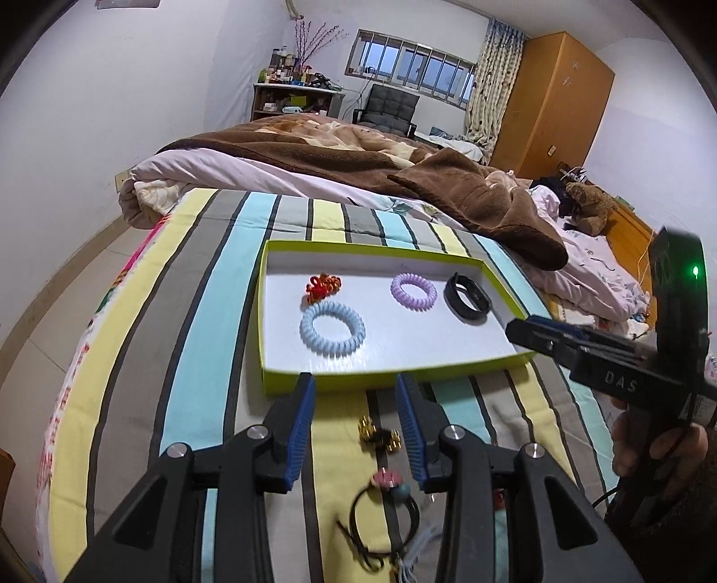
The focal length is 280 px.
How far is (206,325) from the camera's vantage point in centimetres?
20.9

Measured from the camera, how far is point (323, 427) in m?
0.177

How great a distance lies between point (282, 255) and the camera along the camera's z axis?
272 mm

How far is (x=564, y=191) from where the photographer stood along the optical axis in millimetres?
1168

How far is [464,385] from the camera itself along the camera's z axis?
23.1cm

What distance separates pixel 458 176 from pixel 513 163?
5.018ft

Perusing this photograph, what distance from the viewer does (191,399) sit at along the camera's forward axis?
6.36 inches

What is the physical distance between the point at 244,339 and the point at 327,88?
93.60 inches

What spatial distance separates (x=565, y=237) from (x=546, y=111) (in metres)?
1.373

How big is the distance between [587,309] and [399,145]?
95.5cm

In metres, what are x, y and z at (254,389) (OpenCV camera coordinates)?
(-0.071, 0.057, 0.184)

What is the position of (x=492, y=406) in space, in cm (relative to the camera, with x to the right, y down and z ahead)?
(12.7, 9.0, 22.0)

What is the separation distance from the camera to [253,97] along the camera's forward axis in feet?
5.701

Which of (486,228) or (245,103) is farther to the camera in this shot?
(245,103)

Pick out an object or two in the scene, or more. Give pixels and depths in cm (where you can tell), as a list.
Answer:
- black wristband (467, 297)
- light blue coil band (333, 328)
- flat green tray (287, 383)
- little red coil band (323, 283)
- brown blanket (471, 192): 66.6 cm
- purple coil band (414, 292)

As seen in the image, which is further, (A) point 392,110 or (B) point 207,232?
(A) point 392,110

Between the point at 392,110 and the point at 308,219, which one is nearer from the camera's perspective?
the point at 308,219

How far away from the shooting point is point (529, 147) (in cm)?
145.4
